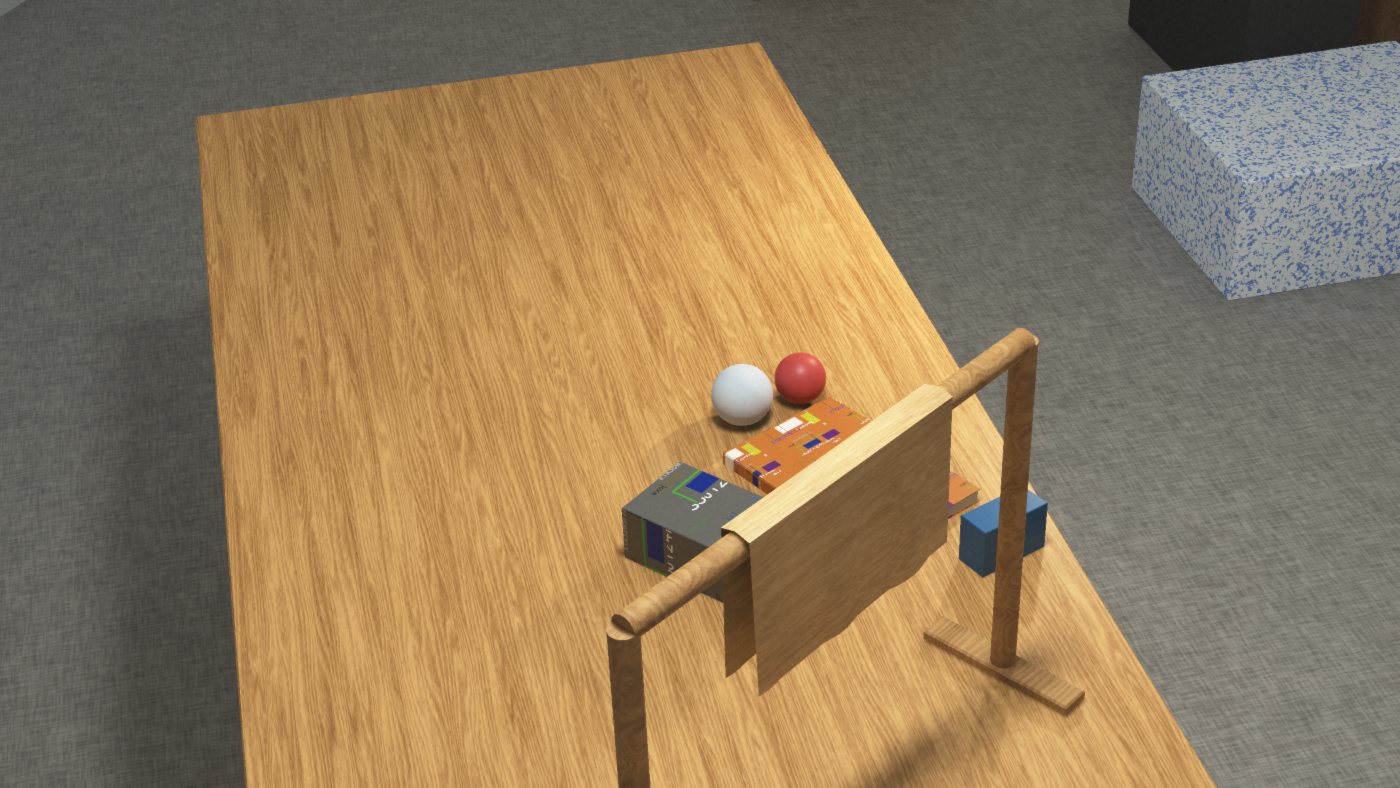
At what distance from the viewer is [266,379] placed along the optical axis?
7.703ft

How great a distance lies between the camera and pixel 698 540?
1.981 metres

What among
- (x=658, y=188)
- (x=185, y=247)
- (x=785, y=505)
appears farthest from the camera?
(x=185, y=247)

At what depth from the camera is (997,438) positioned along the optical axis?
2.208m

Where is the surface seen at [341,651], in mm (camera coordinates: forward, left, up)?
(1962, 340, -244)

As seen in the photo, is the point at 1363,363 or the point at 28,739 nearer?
the point at 28,739

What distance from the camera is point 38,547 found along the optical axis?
10.776 feet

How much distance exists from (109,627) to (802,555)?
1.864 metres

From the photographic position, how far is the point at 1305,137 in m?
3.743

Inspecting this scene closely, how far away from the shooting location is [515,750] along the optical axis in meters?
1.846

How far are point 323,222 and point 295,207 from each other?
0.194 ft

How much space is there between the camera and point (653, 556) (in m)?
2.033

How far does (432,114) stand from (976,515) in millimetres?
1191

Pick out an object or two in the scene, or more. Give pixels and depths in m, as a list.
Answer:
- ball [800, 378]: 2.235 m

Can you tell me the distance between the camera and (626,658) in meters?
1.427

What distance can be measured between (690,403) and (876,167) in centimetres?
203.1

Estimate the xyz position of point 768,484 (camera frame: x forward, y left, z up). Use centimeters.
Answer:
(213.2, -7.0, -9.3)

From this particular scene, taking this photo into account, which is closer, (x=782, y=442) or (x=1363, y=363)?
(x=782, y=442)
